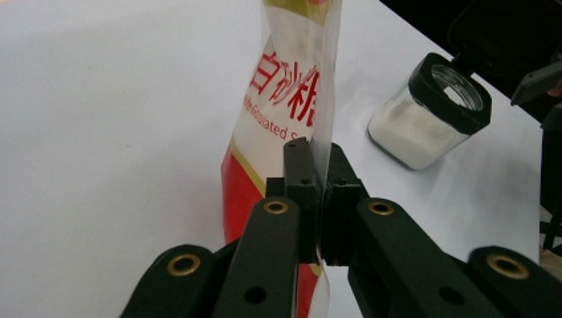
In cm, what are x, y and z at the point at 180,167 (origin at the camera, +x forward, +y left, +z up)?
(20.6, 7.2, -0.6)

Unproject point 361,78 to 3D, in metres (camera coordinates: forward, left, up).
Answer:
(0.359, -0.100, 0.100)

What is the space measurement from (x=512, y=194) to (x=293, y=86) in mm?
359

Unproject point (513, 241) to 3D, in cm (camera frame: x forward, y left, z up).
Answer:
(29.8, -24.3, -8.7)

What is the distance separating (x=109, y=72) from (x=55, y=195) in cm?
11.0

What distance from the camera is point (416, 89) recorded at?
9.54 inches

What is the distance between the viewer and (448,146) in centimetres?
25.9

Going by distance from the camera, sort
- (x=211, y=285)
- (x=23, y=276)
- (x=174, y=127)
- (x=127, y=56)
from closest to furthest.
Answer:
(x=211, y=285) → (x=23, y=276) → (x=174, y=127) → (x=127, y=56)

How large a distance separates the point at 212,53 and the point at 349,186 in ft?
0.812

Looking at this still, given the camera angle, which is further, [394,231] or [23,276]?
[23,276]

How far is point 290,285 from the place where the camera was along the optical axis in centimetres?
5.1

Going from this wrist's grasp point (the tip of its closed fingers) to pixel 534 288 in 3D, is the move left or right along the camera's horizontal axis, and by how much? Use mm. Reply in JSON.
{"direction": "right", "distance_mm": 35}

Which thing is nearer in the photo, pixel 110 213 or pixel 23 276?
pixel 23 276

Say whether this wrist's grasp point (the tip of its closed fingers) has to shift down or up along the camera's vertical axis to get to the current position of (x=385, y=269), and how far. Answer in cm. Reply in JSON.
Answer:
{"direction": "down", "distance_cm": 2.0}

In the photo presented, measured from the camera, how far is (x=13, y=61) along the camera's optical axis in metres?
0.204

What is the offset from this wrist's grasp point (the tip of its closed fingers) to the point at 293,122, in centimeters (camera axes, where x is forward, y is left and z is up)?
(1.5, 0.4, 1.8)

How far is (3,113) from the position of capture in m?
0.182

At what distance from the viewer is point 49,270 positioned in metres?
0.148

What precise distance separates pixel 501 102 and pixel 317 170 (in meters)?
0.521

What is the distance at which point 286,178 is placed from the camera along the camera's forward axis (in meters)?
0.086

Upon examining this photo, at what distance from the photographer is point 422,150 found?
27.2 cm

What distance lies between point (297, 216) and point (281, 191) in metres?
0.021

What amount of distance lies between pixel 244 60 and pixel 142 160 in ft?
0.506

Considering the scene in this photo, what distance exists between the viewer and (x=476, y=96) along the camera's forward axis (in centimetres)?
26.6

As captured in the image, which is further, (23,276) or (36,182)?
(36,182)

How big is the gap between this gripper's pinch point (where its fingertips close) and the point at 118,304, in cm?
12.8

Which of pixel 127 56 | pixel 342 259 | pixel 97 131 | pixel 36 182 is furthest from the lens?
pixel 127 56
